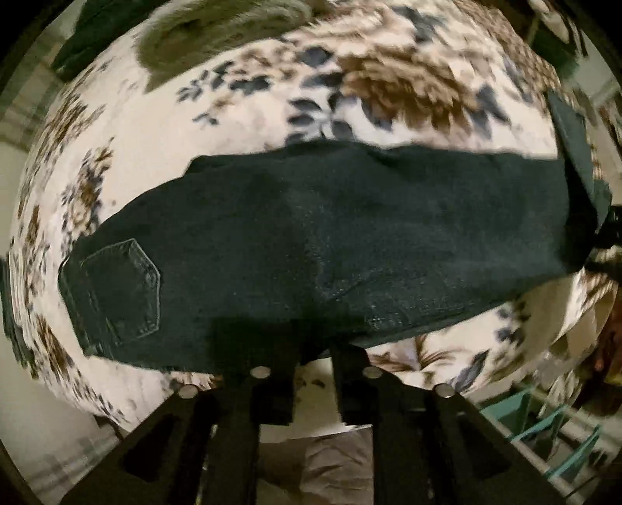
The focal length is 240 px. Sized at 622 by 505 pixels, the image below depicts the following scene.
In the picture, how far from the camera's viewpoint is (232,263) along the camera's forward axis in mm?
175

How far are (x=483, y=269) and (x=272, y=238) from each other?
6.68 inches

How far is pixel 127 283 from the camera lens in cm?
19.0

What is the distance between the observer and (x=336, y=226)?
0.544ft

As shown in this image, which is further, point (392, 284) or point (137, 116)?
point (137, 116)

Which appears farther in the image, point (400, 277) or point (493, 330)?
point (493, 330)

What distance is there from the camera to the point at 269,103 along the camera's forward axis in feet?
0.662

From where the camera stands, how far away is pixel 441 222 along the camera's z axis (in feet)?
0.541

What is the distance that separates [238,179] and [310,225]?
75 mm

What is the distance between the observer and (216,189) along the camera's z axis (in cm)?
18.1

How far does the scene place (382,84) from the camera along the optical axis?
0.629 feet

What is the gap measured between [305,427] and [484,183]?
0.307m

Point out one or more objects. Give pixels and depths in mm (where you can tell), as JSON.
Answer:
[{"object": "grey fuzzy cloth", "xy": [218, 30]}, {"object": "floral blanket", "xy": [194, 128], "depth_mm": 209}, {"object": "back pocket", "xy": [124, 287], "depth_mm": 190}]

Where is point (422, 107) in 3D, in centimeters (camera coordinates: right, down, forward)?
(11.3, -16.1, 18.6)

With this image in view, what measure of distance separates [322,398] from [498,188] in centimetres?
27.1

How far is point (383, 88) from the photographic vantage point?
0.628 feet

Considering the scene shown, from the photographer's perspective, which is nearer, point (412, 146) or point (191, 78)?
point (412, 146)

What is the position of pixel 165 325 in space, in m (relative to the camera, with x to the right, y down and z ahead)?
(-0.142, 0.060, 0.185)
